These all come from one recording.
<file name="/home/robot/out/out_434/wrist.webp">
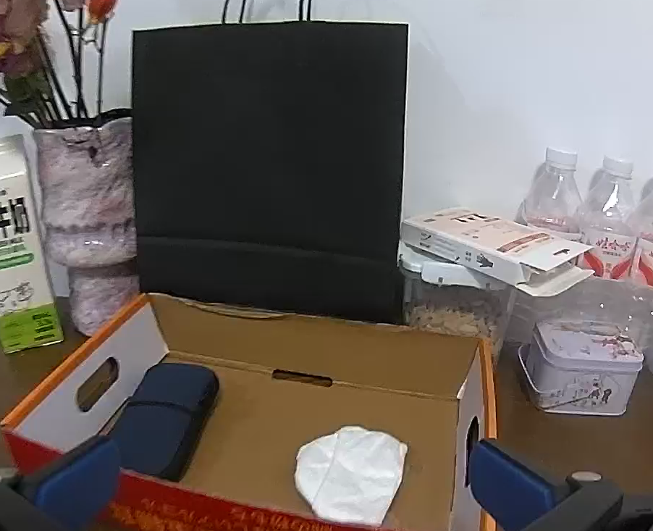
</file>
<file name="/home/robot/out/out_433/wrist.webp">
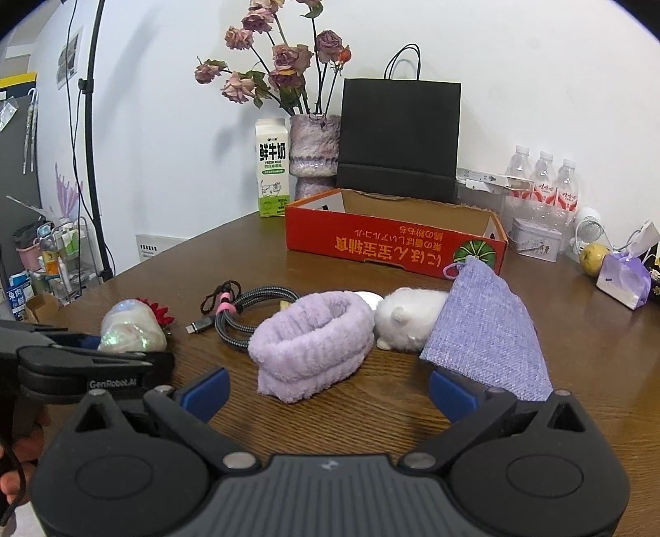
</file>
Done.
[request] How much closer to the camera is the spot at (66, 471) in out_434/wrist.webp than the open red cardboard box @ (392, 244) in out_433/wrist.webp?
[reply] 0.31 m
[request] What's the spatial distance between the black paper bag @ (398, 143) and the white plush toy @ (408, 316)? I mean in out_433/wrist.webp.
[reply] Approximately 0.46 m
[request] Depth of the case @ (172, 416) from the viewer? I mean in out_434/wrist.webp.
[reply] Approximately 0.40 m
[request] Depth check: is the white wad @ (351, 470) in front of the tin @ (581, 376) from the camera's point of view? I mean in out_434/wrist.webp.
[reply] Yes
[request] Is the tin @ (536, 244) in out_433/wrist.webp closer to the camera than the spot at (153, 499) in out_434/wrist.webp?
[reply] No
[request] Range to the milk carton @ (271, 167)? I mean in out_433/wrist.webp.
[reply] Approximately 0.63 m
